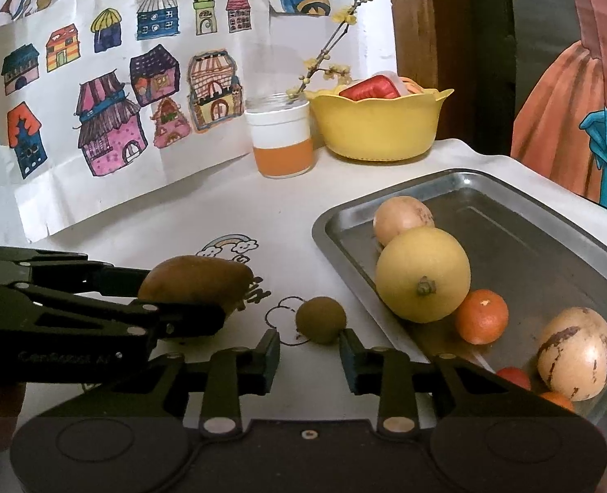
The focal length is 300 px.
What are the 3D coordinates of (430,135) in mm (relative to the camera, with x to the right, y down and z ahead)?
(175, -156, 378)

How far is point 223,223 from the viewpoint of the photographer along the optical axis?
316mm

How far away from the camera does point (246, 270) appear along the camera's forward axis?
182mm

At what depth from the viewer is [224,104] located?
0.362 meters

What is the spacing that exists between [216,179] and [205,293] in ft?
0.893

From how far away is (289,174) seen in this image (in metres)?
0.397

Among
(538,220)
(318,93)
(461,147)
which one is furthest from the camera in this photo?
(461,147)

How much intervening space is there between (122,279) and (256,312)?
0.308ft

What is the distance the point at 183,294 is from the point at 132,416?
0.107 meters

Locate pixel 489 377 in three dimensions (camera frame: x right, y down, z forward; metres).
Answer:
(0.051, 0.036, 0.067)

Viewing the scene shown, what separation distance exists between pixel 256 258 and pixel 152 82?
24.0cm

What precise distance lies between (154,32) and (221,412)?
0.379 metres

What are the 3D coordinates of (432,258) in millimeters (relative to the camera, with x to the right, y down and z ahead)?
(65, 6, 144)

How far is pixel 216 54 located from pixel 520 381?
43.8 centimetres

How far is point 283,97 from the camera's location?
36.0cm

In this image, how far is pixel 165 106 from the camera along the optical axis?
30.4cm

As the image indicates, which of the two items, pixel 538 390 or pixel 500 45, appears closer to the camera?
pixel 538 390

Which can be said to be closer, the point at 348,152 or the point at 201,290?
the point at 201,290

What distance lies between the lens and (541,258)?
0.628 ft

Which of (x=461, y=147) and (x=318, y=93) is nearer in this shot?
(x=318, y=93)

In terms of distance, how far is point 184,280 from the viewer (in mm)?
159

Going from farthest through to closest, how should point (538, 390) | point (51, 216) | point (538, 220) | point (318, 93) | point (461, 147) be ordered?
1. point (461, 147)
2. point (318, 93)
3. point (51, 216)
4. point (538, 220)
5. point (538, 390)

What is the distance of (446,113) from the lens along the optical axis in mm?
491
